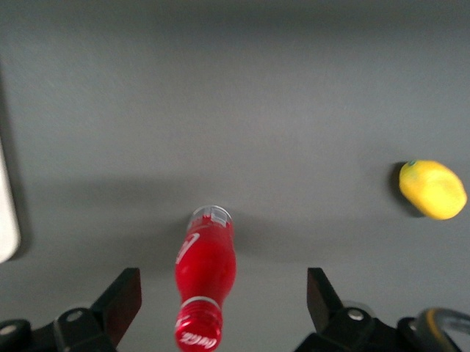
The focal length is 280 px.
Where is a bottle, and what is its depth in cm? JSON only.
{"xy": [205, 272], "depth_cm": 19.8}
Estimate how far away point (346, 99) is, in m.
0.315
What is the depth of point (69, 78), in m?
0.290
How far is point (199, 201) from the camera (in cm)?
32.4
